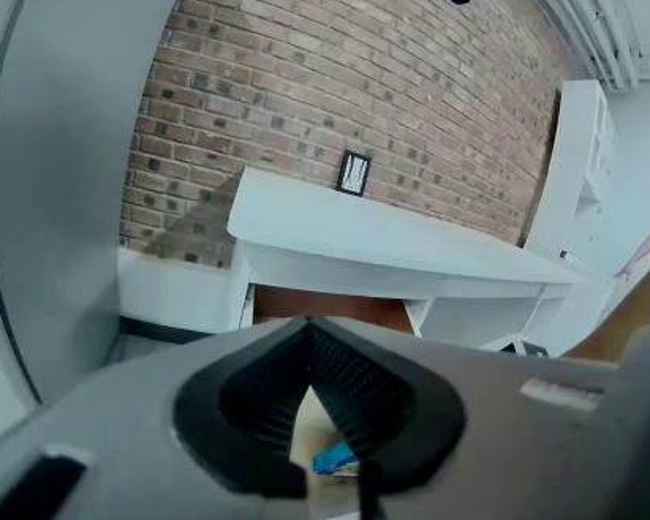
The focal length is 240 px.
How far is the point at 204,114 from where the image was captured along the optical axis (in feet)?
1.92

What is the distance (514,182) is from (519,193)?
10.9 centimetres

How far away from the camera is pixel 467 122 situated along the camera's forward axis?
0.90 meters

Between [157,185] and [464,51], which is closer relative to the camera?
[157,185]

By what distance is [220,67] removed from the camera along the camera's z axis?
0.53m

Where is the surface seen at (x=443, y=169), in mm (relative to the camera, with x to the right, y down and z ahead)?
(539, -379, 965)

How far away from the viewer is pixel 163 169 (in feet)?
2.03

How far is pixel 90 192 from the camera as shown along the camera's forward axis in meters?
0.39

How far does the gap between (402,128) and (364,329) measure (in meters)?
0.93

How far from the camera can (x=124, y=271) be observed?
718 mm

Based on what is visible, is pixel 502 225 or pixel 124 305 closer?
pixel 124 305

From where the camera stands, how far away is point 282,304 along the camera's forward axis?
1.347 ft

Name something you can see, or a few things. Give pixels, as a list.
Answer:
- tall grey cabinet (29, 119)

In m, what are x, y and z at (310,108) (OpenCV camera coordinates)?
(-0.040, -0.497, 0.679)

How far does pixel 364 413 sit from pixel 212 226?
801 millimetres

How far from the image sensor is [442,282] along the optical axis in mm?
392

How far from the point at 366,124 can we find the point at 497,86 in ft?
2.72

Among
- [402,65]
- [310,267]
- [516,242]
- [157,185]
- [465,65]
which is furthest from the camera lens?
[516,242]
